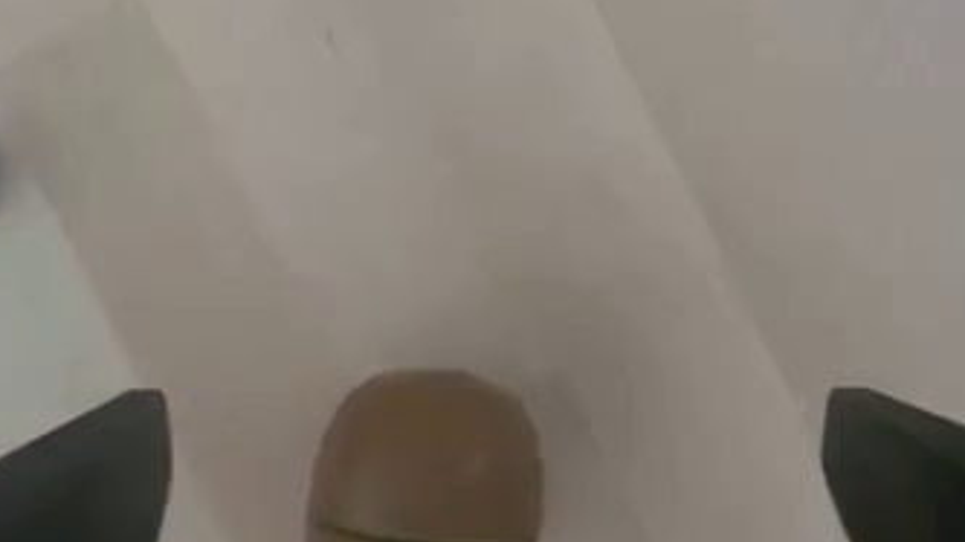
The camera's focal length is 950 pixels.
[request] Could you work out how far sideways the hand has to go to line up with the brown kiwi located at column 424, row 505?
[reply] left 1.2 cm
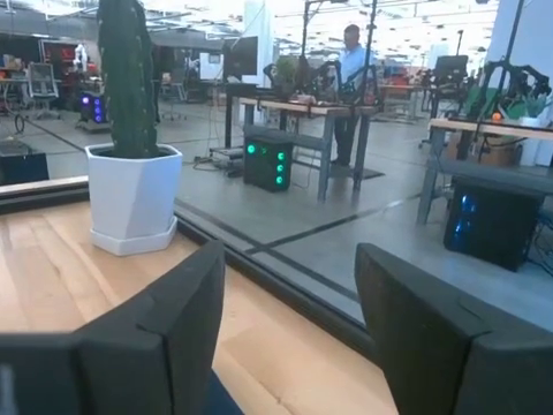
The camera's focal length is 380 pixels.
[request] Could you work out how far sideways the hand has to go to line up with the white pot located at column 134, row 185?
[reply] left 17.1 cm
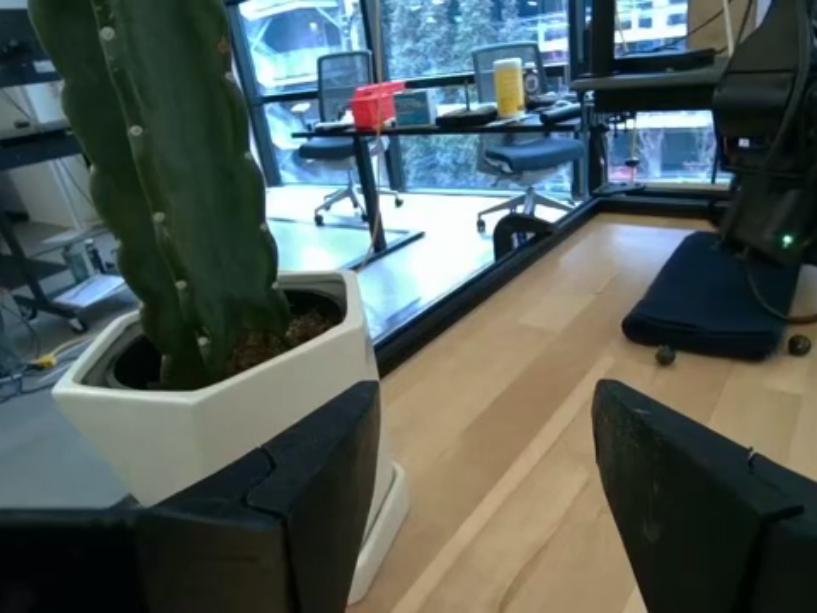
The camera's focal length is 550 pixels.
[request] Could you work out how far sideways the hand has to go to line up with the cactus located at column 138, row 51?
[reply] left 11.7 cm
